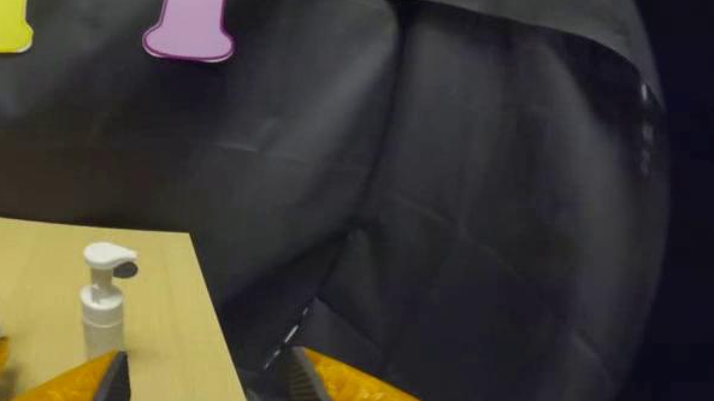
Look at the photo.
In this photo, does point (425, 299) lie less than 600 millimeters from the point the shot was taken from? No.
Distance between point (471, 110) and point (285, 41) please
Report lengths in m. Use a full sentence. Going straight from point (471, 110) to point (285, 41) covers 0.399 meters.
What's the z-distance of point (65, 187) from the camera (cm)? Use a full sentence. Relative to the camera, point (65, 187) sits at a depth of 53.1 centimeters.
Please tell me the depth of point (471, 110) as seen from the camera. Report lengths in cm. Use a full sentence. The z-distance from the camera to point (471, 110) is 74.8 centimeters.
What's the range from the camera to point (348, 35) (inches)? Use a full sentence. The camera is separated from point (348, 35) by 29.8 inches.
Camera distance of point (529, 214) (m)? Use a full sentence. The estimated depth of point (529, 214) from the camera is 0.671 meters.
